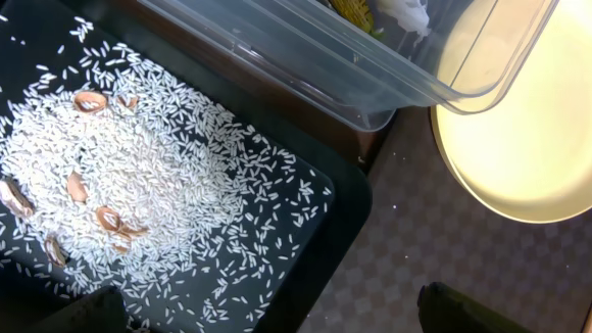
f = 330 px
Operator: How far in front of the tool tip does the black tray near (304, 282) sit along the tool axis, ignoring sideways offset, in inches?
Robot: 4.3 inches.
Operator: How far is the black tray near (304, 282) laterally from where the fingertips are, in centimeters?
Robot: Right by 2.5 centimeters.
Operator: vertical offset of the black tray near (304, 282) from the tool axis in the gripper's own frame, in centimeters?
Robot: Down by 9.3 centimeters.
